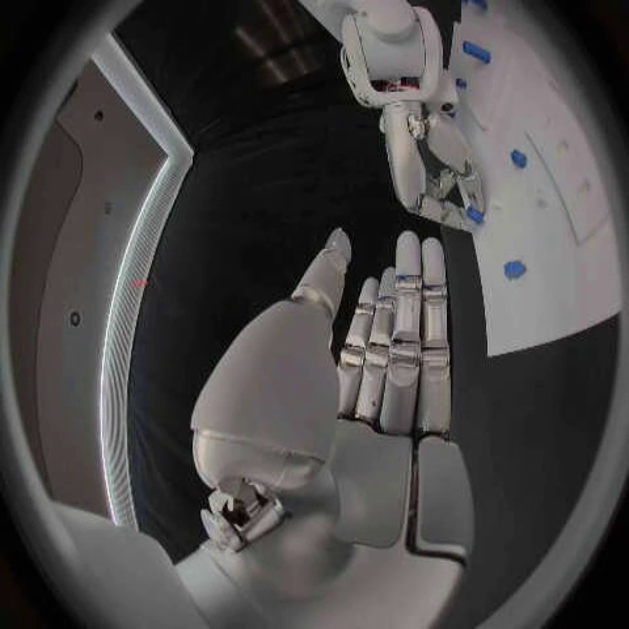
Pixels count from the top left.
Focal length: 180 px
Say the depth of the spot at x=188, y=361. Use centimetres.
Approximately 73.6 centimeters.
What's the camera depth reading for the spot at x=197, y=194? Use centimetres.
Estimated at 102.6 centimeters.
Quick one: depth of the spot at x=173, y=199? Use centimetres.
106.2 centimeters or so.
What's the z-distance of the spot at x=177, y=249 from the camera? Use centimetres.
Around 92.8 centimeters.
